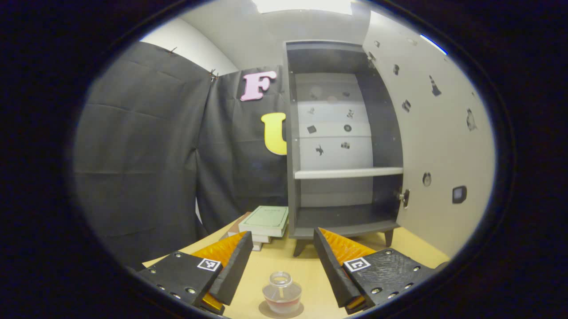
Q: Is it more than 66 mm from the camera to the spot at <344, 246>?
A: yes
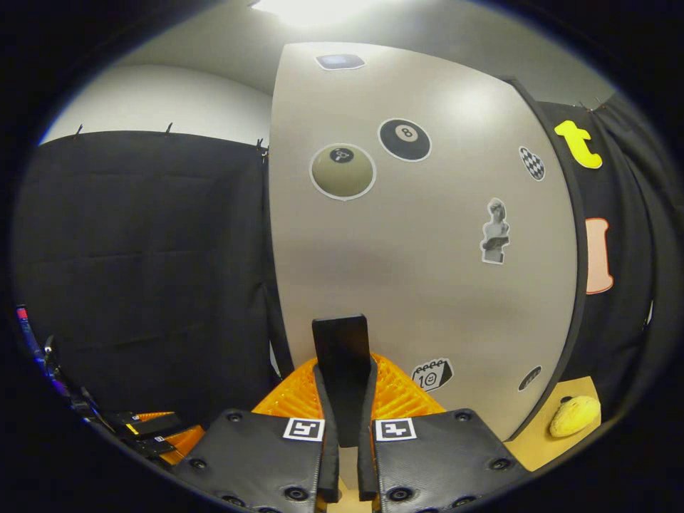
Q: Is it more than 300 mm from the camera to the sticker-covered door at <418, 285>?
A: no
